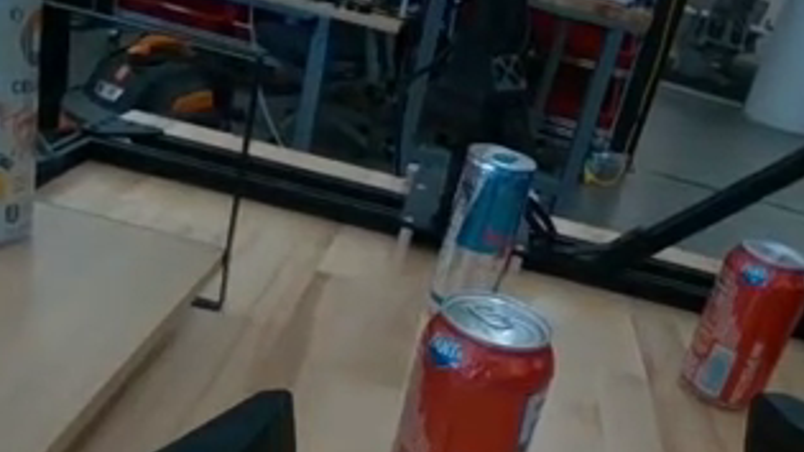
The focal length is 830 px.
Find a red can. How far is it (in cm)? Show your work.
Position in the image: (766, 277)
Edge pixels: (715, 404), (779, 246)
Span in pixels = sqrt((779 - 715)^2 + (404 - 246)^2) = 170 px
Real span ≈ 12.9 cm
Depth = focal length * real span / span in pixels = 830 * 12.9 / 170 = 63.0 cm
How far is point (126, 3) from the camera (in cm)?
344.1
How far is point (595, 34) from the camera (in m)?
3.339
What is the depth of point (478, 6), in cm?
70.1
